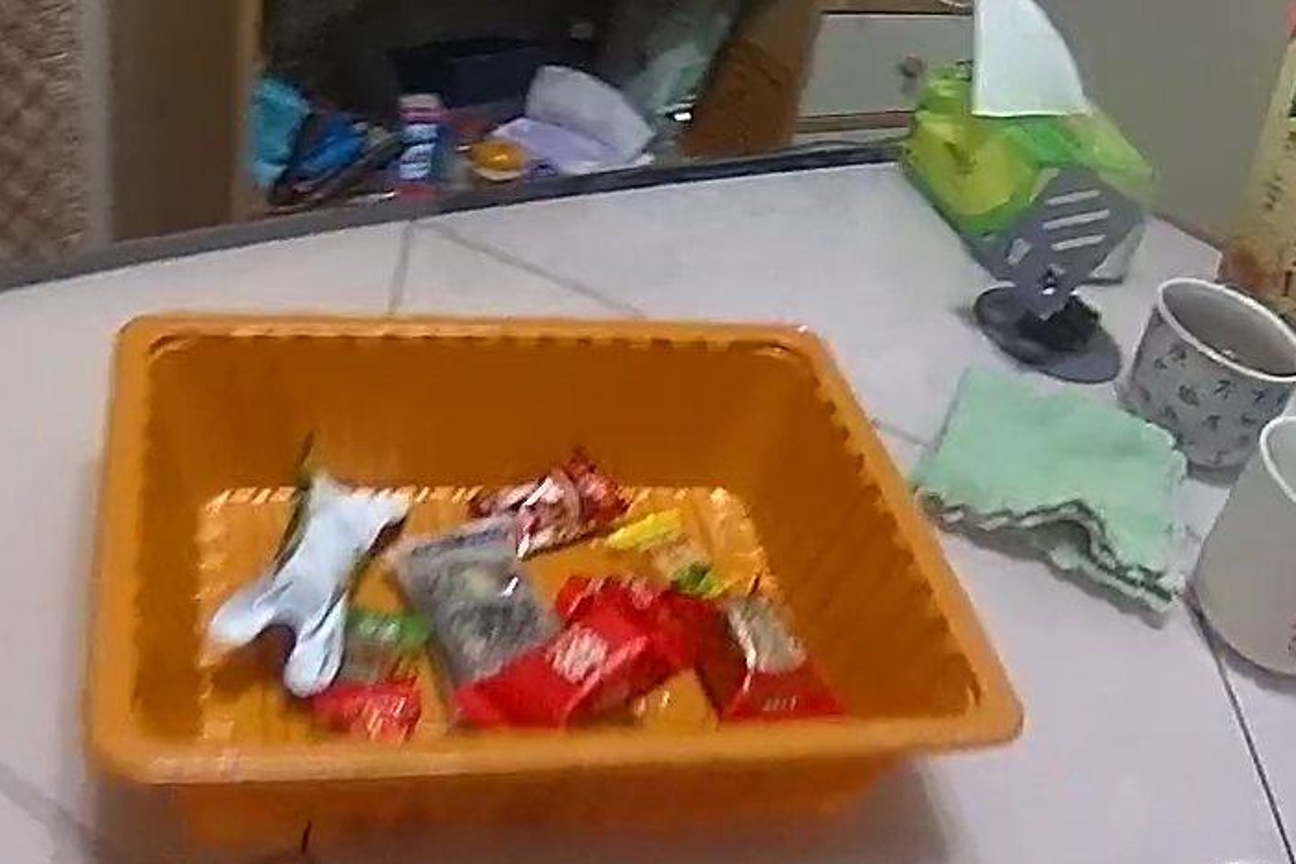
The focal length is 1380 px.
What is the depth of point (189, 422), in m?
0.512
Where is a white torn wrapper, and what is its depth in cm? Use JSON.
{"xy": [304, 576], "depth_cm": 46.9}
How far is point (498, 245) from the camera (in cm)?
69.7
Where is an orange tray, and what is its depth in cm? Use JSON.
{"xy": [156, 594], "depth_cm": 42.5}
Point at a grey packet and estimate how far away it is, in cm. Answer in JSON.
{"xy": [479, 613], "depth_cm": 46.7}
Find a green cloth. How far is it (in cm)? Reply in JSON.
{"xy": [1052, 483], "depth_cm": 56.1}
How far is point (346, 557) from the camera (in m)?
0.485
